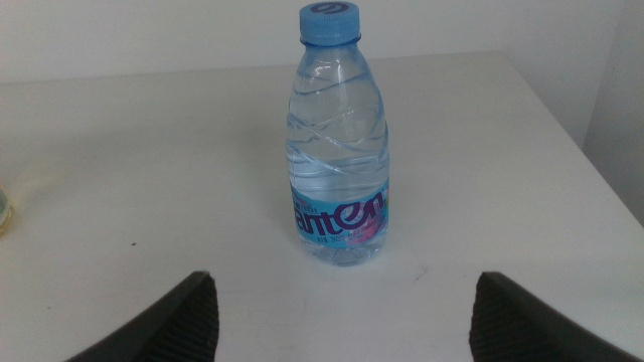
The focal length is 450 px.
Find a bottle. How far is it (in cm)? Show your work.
Location: (336, 140)
Opposite edges: (288, 136), (387, 131)
Apparent span = √((387 - 288)² + (136 - 131)²) = 99 px
Real span ≈ 5.9 cm
Depth = focal length × real span / apparent span = 450 × 5.9 / 99 = 26.8 cm
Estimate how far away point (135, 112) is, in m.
0.54
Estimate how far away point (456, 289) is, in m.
0.30
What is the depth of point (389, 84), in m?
0.56
